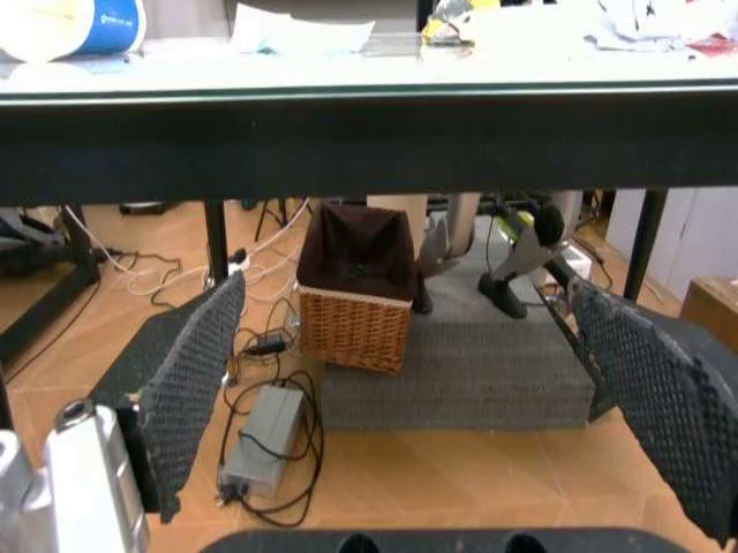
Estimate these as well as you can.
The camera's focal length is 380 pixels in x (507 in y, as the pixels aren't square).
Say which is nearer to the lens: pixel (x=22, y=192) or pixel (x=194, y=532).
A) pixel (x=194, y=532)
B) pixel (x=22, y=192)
B
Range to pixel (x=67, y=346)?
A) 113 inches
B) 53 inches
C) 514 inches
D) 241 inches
B
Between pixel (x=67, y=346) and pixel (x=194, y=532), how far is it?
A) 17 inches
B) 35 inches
B
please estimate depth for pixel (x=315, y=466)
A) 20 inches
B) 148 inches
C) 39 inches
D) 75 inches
C
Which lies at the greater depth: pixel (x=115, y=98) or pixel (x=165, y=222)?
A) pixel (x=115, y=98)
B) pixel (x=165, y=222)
B
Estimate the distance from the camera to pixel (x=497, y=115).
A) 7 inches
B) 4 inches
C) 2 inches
A
